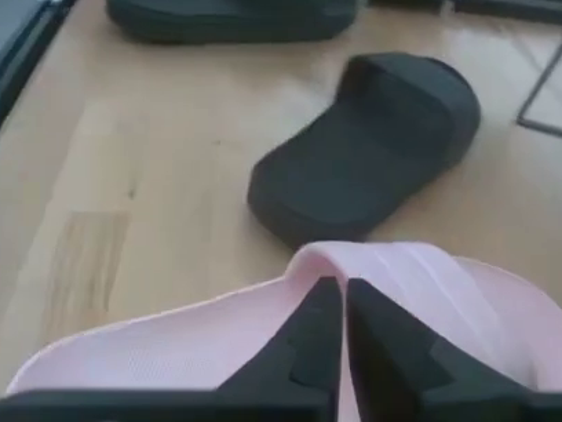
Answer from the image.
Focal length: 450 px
Q: Looking at the picture, what's the actual width of the shelved black slide near (391, 135)?
[A] 5.5 centimetres
[B] 3.6 centimetres
[C] 8.2 centimetres
[D] 12.4 centimetres
A: [C] 8.2 centimetres
